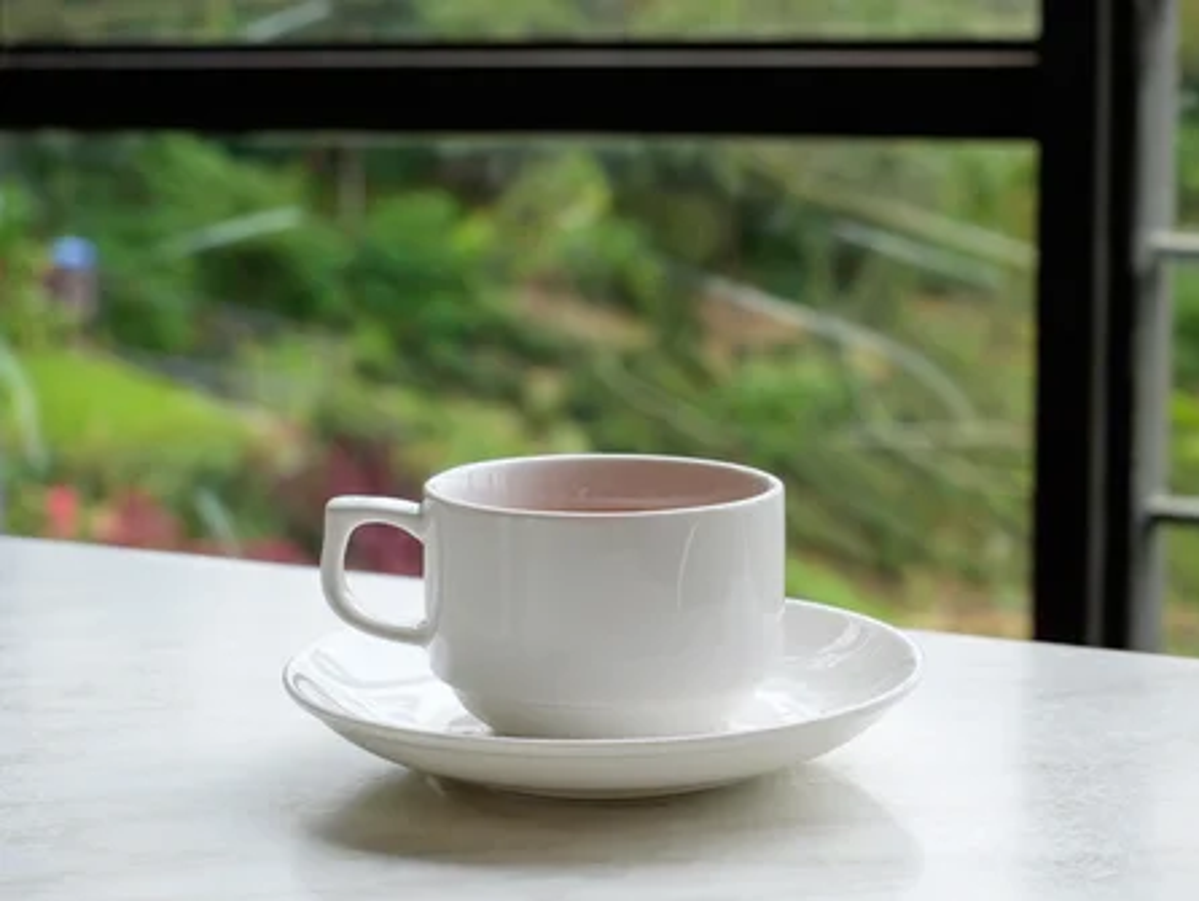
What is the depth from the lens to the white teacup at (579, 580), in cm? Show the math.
Edge pixels: (322, 589), (784, 589)
Actual span across the line of sight ≈ 10.6 cm
Span in pixels = 784 − 322 = 462 px
Focal length ≈ 3670 px
Distance = focal length × actual span ÷ span in pixels = 3670 × 10.6 ÷ 462 = 84.2 cm
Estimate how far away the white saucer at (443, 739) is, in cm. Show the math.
Edge pixels: (293, 699), (921, 655)
Actual span across the line of sight ≈ 14.9 cm
Span in pixels = √((921 − 293)² + (699 − 655)²) = 630 px
Distance = focal length × actual span ÷ span in pixels = 3670 × 14.9 ÷ 630 = 86.8 cm
